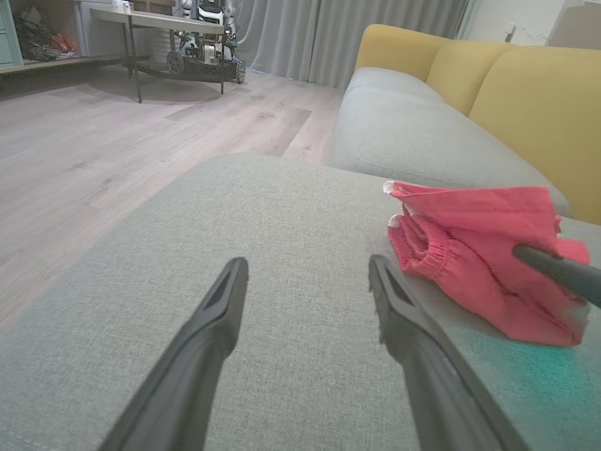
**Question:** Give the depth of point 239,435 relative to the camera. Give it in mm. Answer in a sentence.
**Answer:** Point 239,435 sits 179mm from the camera.

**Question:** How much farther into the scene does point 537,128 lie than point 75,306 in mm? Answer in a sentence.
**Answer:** Taking point 75,306 as the reference, point 537,128 is farther away by 724mm.

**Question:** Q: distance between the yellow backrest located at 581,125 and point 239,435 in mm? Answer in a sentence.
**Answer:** distance from the yellow backrest located at 581,125 to point 239,435 is roughly 1056mm

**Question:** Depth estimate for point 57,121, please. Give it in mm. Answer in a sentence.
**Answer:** Relative to the camera, point 57,121 sits at a depth of 1471mm.

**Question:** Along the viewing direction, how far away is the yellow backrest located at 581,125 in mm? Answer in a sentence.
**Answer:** The yellow backrest located at 581,125 is at a depth of 774mm.

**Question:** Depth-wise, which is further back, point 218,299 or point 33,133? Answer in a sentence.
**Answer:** Between point 218,299 and point 33,133, the object deeper in the scene is point 33,133.

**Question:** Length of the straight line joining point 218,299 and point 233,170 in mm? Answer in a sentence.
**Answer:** Point 233,170 lies at a distance from point 218,299 of about 404mm.

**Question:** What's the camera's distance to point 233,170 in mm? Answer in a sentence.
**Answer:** The distance between the lens and point 233,170 is 468mm.

